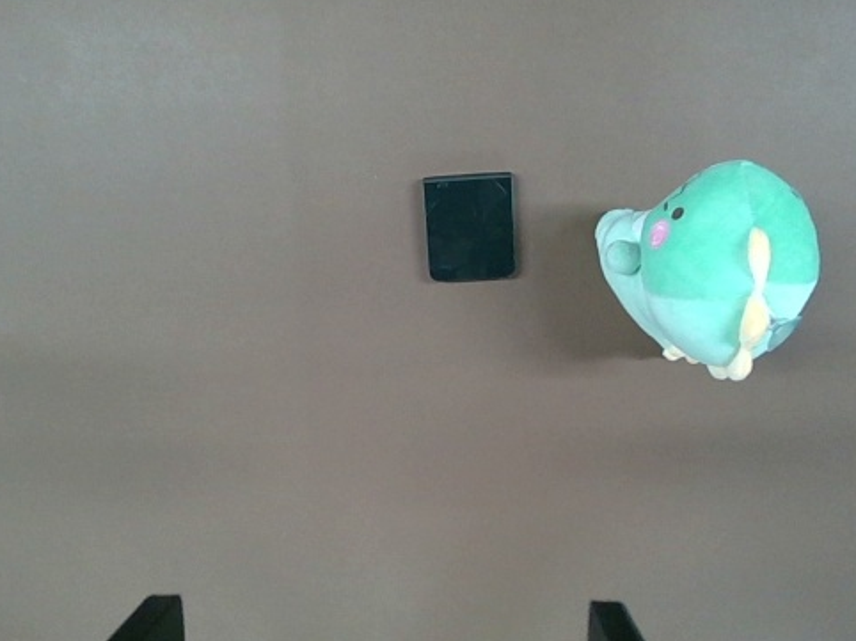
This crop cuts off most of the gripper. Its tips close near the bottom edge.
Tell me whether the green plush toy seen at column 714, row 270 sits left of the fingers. no
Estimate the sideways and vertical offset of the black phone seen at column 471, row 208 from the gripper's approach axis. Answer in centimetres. 4.2 centimetres right / 14.1 centimetres up
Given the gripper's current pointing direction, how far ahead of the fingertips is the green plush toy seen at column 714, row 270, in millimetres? 243 millimetres
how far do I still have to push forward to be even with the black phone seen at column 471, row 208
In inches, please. 16.1 inches
